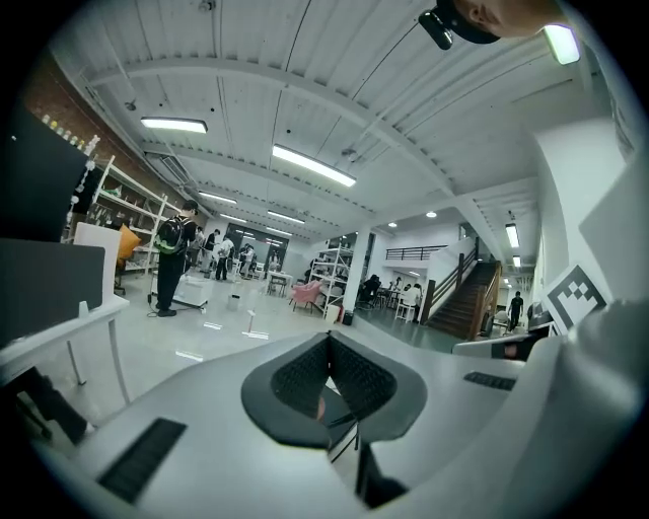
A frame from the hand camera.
The real-world distance between point [315, 182] and point [229, 152] is approximately 1.8 m.
The depth at point [362, 204] is 3.4 m.
Between point [439, 195] and point [321, 149], the distance is 2.0 m.
Judging by eye, point [391, 322] is 3.4 m from the camera.
Looking through the camera, point [321, 149] is about 2.0 m away.
The distance between the lens and point [232, 327] is 1.9 m.
The camera is separated from point [229, 152] by 2.3 m.
Depth-wise, of point [439, 195] and point [315, 182], the nearer is point [439, 195].
